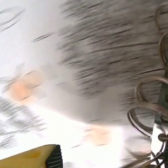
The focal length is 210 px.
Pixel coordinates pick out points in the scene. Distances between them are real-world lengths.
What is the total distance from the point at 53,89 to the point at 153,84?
50 mm

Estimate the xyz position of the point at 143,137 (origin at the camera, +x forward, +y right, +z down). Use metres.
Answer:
(0.098, 0.028, 0.025)

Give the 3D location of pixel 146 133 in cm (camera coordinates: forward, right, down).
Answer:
(9.7, 2.9, 2.3)

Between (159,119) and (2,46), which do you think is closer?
(159,119)

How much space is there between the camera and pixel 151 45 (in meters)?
0.083

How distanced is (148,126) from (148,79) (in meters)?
0.023

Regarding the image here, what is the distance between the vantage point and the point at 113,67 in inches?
3.66

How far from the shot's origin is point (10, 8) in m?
0.104

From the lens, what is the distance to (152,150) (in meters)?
0.099

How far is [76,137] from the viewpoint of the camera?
11.4 centimetres

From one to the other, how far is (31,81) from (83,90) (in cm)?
2.9

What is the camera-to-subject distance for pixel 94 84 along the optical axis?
10.0 cm

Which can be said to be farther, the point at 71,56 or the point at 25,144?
the point at 25,144

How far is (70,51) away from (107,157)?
0.188 feet

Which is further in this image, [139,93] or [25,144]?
[25,144]

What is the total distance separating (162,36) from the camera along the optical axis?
8.0 centimetres

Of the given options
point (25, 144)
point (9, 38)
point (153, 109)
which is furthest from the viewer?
point (25, 144)

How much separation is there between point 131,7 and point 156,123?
0.170 feet

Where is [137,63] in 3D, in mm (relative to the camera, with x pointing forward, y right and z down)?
(88, 23, -9)

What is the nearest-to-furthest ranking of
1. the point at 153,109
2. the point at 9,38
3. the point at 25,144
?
the point at 153,109 → the point at 9,38 → the point at 25,144

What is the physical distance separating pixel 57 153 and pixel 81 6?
2.49 inches

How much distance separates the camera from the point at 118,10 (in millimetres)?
84

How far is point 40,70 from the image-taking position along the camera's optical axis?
0.109 m
